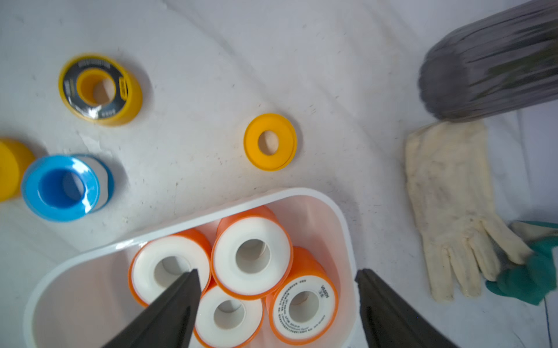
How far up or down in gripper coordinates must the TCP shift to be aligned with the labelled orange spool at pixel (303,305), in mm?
In the gripper's own frame, the vertical correction needed to align with the labelled orange spool at pixel (303,305) is 115 millimetres down.
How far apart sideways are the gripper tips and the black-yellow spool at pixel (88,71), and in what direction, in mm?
The left/right gap between the gripper fingers and the black-yellow spool at pixel (88,71) measures 162 millimetres to the left.
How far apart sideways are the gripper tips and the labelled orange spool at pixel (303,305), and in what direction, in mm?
The left/right gap between the gripper fingers and the labelled orange spool at pixel (303,305) measures 27 millimetres to the right.
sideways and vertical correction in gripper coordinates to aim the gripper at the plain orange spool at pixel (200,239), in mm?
The alignment correction needed for the plain orange spool at pixel (200,239) in the gripper's frame is 77 millimetres to the left and 59 millimetres down.
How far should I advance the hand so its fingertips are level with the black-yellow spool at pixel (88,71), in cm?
The forward distance from the fingertips along the gripper's pointing direction to the black-yellow spool at pixel (88,71) is 12.1 centimetres.
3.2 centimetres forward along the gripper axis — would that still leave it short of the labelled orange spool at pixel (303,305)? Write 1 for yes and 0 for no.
1
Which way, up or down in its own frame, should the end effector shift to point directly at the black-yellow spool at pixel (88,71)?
In the gripper's frame, the vertical direction toward the black-yellow spool at pixel (88,71) is up.
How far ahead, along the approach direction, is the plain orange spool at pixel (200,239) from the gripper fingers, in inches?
The forward distance from the fingertips along the gripper's pointing direction to the plain orange spool at pixel (200,239) is 3.3 inches.
